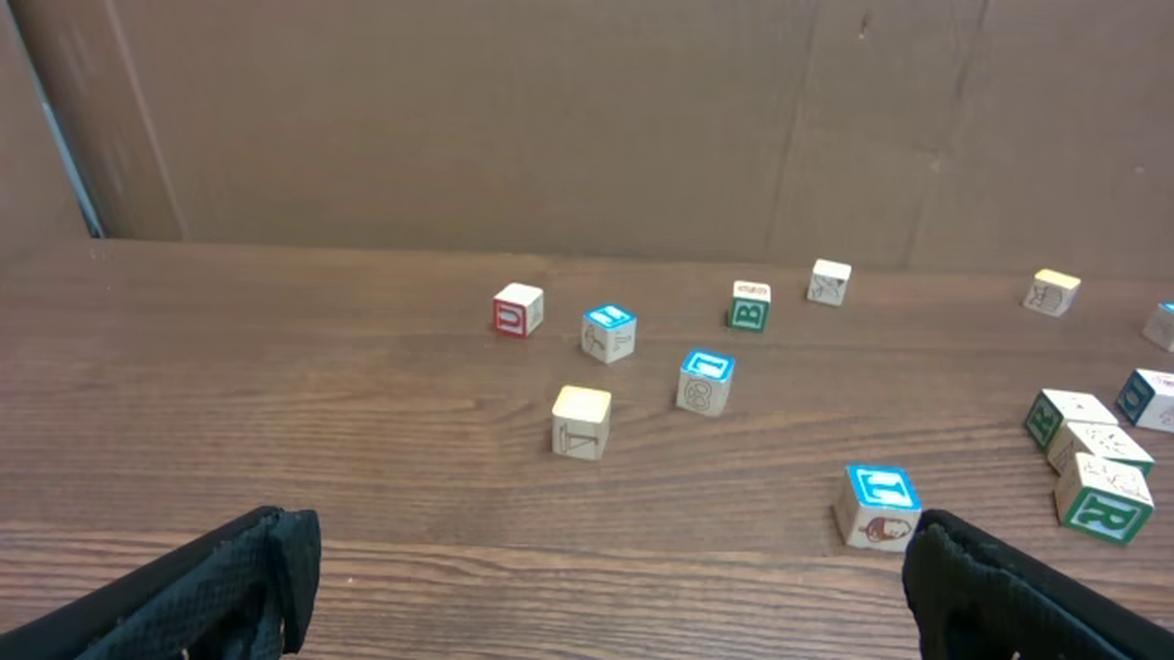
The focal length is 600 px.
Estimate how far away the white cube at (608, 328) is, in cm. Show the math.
Real span ≈ 4.3 cm
Edge pixels: (606, 362), (611, 305)
Span in the image = √((611 - 606)² + (362 - 305)²) = 57 px
Depth = focal length · real span / span in the image = 600 · 4.3 / 57 = 45.3 cm
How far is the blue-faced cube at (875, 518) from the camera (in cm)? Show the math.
Real span ≈ 4.1 cm
Edge pixels: (872, 547), (882, 467)
Span in the image = √((882 - 872)² + (547 - 467)²) = 81 px
Depth = focal length · real span / span in the image = 600 · 4.1 / 81 = 30.4 cm
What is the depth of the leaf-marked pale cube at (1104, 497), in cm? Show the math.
Real span ≈ 4.1 cm
Edge pixels: (1092, 535), (1117, 462)
Span in the image = √((1117 - 1092)² + (535 - 462)²) = 77 px
Depth = focal length · real span / span in the image = 600 · 4.1 / 77 = 31.9 cm
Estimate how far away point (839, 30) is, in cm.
51.6
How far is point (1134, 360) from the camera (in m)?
0.472
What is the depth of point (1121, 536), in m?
0.309
